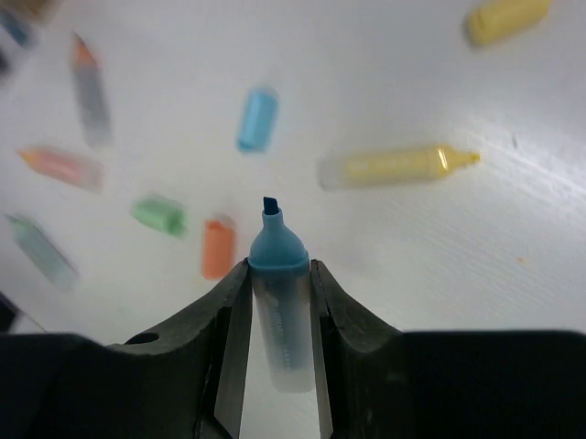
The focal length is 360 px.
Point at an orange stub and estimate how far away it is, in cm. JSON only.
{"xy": [221, 237], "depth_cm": 27.9}
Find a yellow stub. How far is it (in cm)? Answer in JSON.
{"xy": [499, 18], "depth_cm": 21.8}
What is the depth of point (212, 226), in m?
0.283
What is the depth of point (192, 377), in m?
0.059
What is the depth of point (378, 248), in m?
0.258
